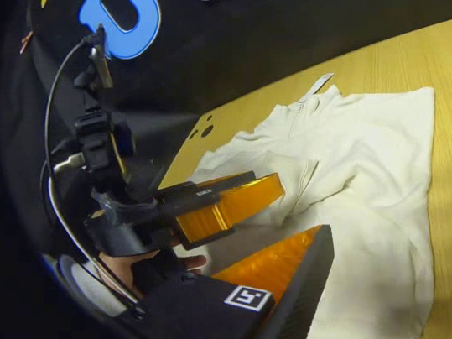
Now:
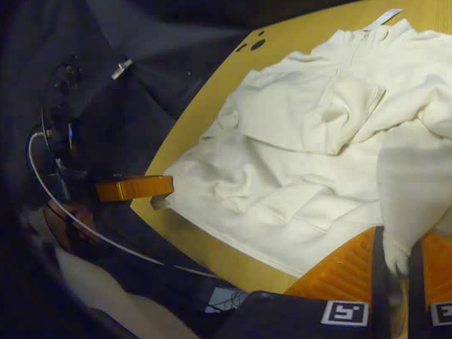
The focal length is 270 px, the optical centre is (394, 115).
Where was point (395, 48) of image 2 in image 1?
[325, 116]
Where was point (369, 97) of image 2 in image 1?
[301, 172]
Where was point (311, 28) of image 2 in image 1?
[252, 106]
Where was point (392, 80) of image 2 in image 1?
[323, 150]
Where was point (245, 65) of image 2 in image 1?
[199, 151]
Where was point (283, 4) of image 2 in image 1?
[224, 84]
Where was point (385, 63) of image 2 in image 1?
[316, 134]
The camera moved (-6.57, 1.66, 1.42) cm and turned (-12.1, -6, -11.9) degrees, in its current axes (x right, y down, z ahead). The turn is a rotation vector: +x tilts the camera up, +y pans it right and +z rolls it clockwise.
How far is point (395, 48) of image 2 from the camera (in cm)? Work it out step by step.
In image 1: (325, 116)
Lens distortion: too large to triangulate
Depth by eye ≈ 46.2 cm
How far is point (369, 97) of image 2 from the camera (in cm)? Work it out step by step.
In image 1: (301, 172)
Lens distortion: too large to triangulate
Depth by eye ≈ 36.0 cm
